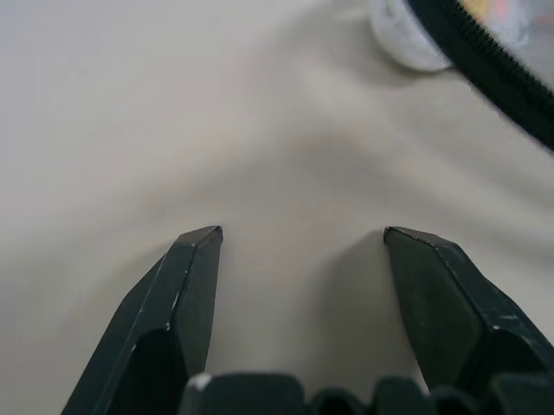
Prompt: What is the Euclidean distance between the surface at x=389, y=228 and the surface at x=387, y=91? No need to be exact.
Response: About 7 centimetres apart.

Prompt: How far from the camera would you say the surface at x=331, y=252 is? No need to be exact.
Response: Its depth is about 11 centimetres.

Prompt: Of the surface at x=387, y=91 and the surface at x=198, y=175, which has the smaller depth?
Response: The closer one is the surface at x=198, y=175.

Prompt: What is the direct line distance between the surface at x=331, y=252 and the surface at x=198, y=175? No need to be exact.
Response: Somewhere around 5 centimetres.

